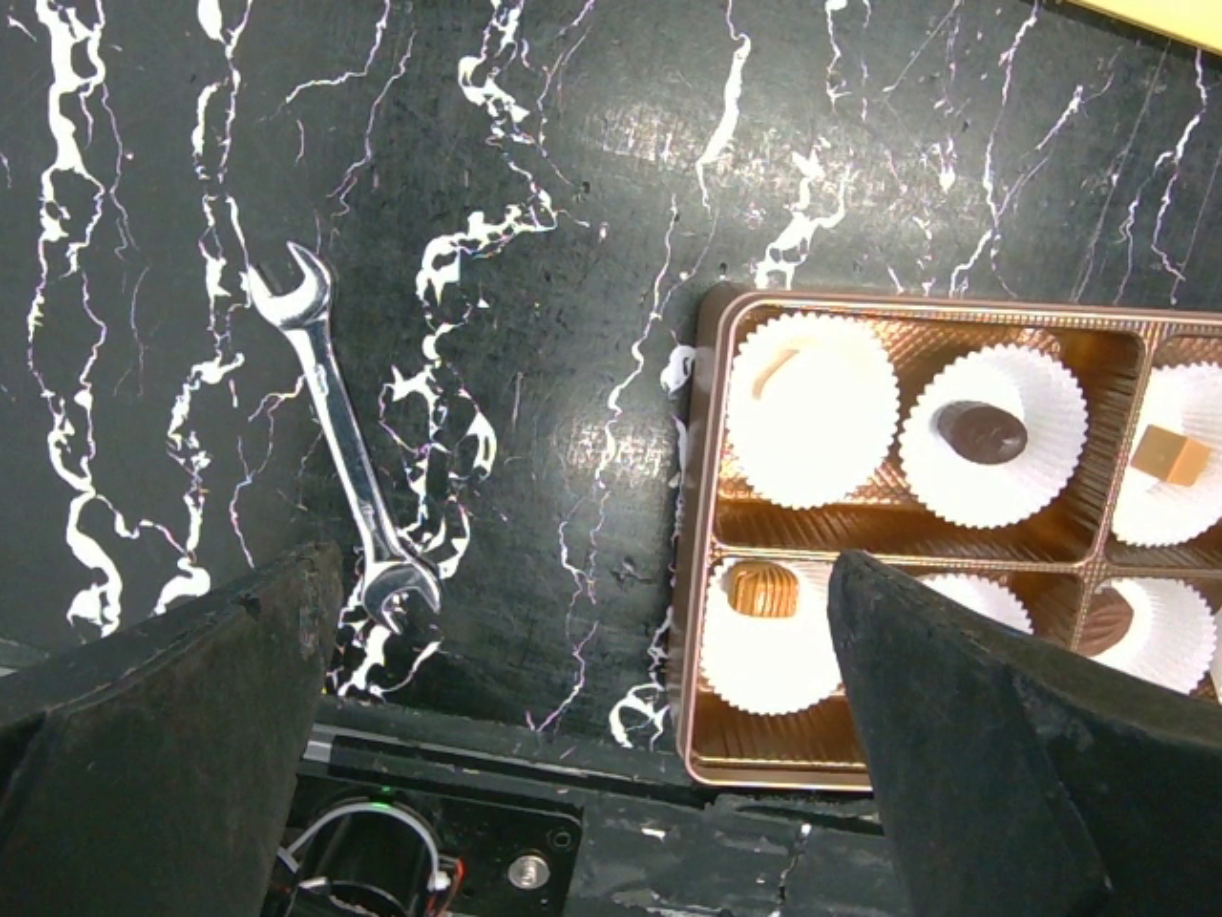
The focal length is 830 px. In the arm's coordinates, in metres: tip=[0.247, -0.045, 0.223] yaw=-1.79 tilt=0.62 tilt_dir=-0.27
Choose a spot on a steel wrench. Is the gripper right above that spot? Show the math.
Steel wrench: pixel (398, 574)
Where the gripper would land: (570, 384)
Gap right in the image ≈ -0.078 m
Gap up in the image ≈ -0.087 m
Image right, in the arm's axes = (cos(yaw), sin(yaw)) = (cos(-1.79), sin(-1.79)) = (-0.217, -0.976)
Image up, in the arm's axes = (-sin(yaw), cos(yaw)) = (0.976, -0.217)
Move = gap right × image right + gap up × image up = -0.078 × (-0.217, -0.976) + (-0.087) × (0.976, -0.217) = (-0.068, 0.095) m
Goal = tip + move = (0.247, -0.045) + (-0.068, 0.095) = (0.179, 0.050) m
Distance to move = √((-0.068)² + 0.095²) = 0.117 m
Lined up (within 0.02 m)? 0.117 ≥ 0.02, so no
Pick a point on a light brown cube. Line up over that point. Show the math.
Light brown cube: pixel (1173, 457)
Where the gripper would land: (570, 384)
Gap right in the image ≈ 0.253 m
Gap up in the image ≈ -0.029 m
Image right, in the arm's axes = (cos(yaw), sin(yaw)) = (cos(-1.79), sin(-1.79)) = (-0.217, -0.976)
Image up, in the arm's axes = (-sin(yaw), cos(yaw)) = (0.976, -0.217)
Move = gap right × image right + gap up × image up = 0.253 × (-0.217, -0.976) + (-0.029) × (0.976, -0.217) = (-0.083, -0.241) m
Goal = tip + move = (0.247, -0.045) + (-0.083, -0.241) = (0.164, -0.286) m
Distance to move = √((-0.083)² + (-0.241)²) = 0.255 m
Lined up already (within 0.02 m)? 0.255 ≥ 0.02, so no
